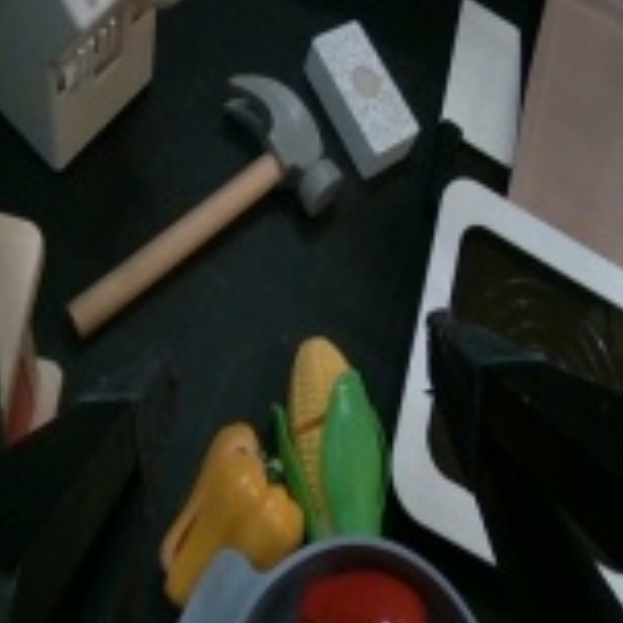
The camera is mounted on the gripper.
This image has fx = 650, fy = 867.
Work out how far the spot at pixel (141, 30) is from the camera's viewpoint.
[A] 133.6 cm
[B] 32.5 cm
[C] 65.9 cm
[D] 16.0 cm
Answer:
[B]
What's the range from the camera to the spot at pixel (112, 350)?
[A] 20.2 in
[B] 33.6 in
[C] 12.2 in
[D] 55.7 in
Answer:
[C]
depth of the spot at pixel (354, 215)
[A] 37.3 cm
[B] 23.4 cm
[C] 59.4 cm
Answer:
[A]
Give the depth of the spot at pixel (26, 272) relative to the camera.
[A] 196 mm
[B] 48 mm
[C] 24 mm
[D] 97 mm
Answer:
[A]
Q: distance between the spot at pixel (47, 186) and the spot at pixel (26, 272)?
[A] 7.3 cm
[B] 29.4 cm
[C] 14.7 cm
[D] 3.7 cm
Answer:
[C]
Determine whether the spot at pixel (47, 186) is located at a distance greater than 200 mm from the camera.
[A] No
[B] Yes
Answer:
[B]
